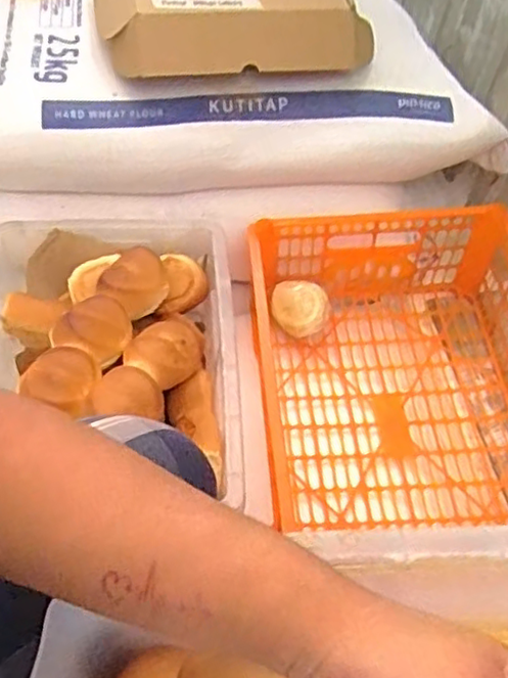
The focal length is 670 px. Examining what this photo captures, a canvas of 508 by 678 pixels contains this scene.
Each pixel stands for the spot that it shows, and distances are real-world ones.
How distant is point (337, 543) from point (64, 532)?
13.7 centimetres

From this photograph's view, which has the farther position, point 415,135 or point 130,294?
point 415,135

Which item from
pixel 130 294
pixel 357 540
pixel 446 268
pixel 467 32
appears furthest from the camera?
pixel 467 32

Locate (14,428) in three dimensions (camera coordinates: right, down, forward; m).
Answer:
(-0.103, 0.039, 0.278)

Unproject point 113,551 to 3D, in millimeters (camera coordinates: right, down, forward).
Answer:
(-56, 85, 258)

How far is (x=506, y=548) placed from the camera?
13.21 inches

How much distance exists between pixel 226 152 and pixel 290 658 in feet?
2.271

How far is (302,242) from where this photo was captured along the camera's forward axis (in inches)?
33.57

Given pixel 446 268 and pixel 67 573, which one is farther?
pixel 446 268

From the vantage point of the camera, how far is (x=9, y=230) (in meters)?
0.805

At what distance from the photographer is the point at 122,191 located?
861mm

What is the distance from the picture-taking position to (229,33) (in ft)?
2.624

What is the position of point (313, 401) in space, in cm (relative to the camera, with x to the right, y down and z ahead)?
(7.2, 7.8, 83.4)

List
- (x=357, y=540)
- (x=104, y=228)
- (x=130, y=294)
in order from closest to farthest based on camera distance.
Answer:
(x=357, y=540) < (x=130, y=294) < (x=104, y=228)

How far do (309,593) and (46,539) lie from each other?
0.106 metres

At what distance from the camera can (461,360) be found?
0.876 meters

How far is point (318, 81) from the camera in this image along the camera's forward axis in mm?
853

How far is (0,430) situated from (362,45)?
30.06 inches

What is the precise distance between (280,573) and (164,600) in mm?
48

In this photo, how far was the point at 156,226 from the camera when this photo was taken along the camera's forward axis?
82.3cm

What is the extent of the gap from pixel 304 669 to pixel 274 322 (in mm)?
629

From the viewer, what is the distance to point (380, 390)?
849 mm

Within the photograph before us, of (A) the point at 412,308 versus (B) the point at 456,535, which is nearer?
(B) the point at 456,535
